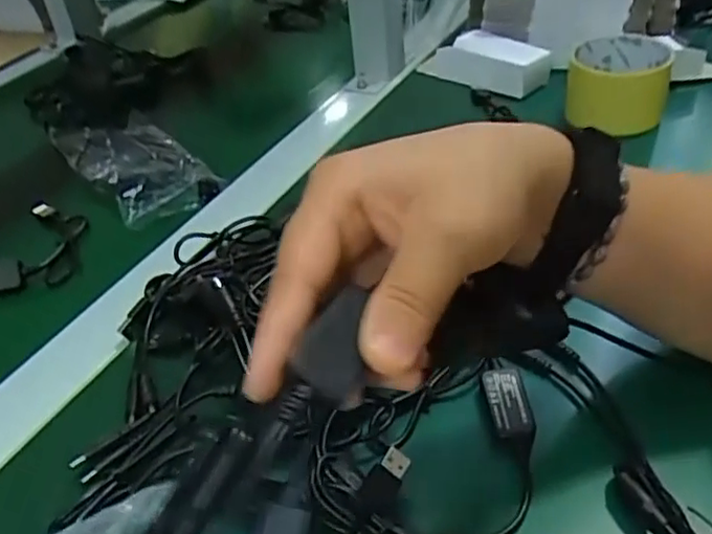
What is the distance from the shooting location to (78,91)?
79.0 cm

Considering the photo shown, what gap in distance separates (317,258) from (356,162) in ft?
0.112

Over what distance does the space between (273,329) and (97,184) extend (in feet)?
1.505

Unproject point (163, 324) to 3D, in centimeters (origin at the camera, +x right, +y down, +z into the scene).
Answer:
(-12.7, 3.8, 44.7)

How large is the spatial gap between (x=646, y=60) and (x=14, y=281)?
0.554m

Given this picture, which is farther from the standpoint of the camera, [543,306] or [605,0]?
[605,0]

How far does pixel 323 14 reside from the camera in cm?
97.1

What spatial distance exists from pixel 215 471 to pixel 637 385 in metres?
0.256

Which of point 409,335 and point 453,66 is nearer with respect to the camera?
point 409,335

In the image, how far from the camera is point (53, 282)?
1.680 ft

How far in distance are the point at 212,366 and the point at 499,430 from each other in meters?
0.173

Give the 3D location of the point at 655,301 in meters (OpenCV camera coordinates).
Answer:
(0.147, 0.017, 0.332)

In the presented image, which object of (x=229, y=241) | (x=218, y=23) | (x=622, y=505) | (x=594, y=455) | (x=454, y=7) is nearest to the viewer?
(x=622, y=505)

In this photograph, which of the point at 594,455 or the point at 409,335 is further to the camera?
the point at 594,455

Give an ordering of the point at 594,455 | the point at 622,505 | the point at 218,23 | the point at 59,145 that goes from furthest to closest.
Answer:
the point at 218,23 > the point at 59,145 > the point at 594,455 > the point at 622,505

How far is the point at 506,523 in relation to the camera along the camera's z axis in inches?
12.40

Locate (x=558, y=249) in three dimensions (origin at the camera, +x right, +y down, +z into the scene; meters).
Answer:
(0.079, -0.007, 0.264)

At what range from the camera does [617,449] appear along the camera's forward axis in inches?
13.72

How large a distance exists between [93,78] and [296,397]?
27.62 inches

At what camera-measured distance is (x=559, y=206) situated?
0.253 m

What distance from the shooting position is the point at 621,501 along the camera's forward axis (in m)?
0.314

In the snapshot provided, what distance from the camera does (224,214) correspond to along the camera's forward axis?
70.6 cm

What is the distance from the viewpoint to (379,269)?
246 millimetres
